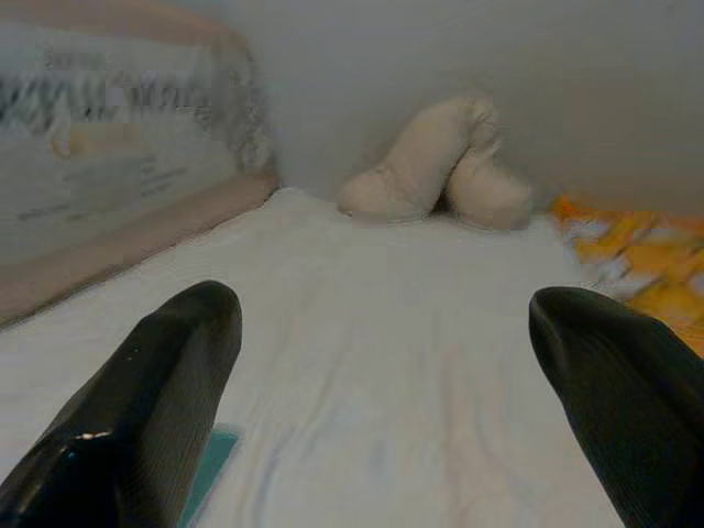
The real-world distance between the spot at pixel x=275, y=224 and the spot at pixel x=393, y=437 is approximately 58.2 cm.
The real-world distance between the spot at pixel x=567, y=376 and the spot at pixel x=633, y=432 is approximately 1.9 cm.
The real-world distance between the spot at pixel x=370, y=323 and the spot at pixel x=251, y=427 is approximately 21.7 cm.
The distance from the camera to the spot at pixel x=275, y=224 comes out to 89.6 cm.
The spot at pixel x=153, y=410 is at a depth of 6.1 cm.
